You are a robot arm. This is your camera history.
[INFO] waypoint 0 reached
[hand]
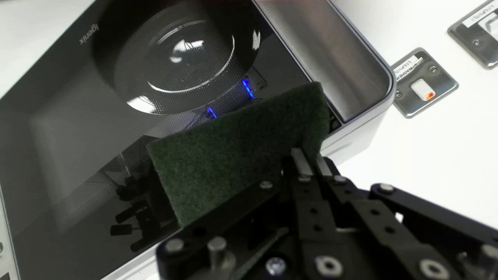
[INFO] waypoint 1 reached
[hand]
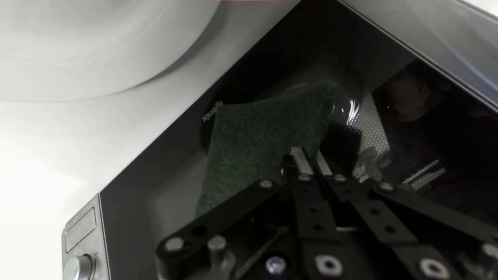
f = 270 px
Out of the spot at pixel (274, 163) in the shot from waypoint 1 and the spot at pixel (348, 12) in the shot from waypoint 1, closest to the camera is the spot at pixel (274, 163) in the shot from waypoint 1.
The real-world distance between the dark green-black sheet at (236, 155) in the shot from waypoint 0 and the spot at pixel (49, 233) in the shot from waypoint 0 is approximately 21.0 centimetres.
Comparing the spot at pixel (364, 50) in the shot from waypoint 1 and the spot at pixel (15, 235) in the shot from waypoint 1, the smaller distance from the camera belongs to the spot at pixel (364, 50) in the shot from waypoint 1.
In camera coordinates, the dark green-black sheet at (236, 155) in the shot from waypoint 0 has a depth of 17.3 centimetres.
